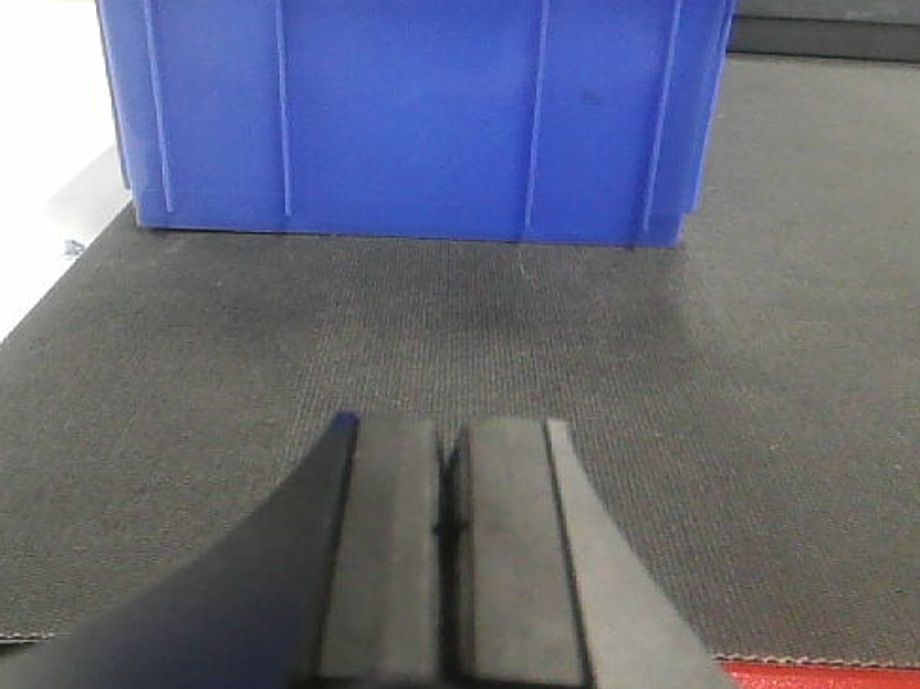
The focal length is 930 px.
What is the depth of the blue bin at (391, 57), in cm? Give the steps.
Actual size: about 32.1 cm
Opposite edges: (103, 47), (721, 70)
Size in pixels = sqrt((721 - 103)^2 + (70 - 47)^2) = 618 px
Distance from the camera = focal length * actual size / size in pixels = 930 * 32.1 / 618 = 48.3 cm
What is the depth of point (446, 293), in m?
0.47
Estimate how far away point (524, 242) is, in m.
0.53
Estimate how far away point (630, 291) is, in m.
0.48
